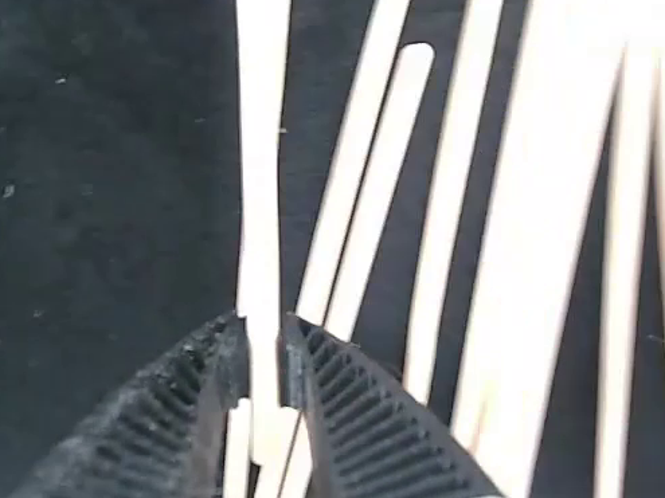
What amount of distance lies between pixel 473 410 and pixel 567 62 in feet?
0.313

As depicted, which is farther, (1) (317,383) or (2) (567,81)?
(2) (567,81)

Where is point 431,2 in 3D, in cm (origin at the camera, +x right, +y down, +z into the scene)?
(2.5, -6.1, 15.4)

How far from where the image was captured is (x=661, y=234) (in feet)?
0.566

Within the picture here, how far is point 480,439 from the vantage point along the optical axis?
17.3 centimetres

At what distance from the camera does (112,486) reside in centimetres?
8.4

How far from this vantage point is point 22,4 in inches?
5.52

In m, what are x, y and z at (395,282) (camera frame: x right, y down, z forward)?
(0.017, 0.009, 0.164)

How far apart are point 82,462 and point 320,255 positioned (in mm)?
86

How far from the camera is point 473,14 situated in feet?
0.509

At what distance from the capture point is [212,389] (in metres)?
0.109

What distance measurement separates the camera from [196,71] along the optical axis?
0.484 feet

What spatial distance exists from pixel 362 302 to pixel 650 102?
0.303ft

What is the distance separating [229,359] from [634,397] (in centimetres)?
12.5

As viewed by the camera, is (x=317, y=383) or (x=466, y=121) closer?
(x=317, y=383)

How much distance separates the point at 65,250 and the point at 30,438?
5.2cm

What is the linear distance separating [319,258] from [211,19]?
0.065m

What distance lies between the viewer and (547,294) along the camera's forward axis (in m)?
0.170

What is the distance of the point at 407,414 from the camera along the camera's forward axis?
0.102 metres

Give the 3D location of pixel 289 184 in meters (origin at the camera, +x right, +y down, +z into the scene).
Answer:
(-0.011, -0.017, 0.156)
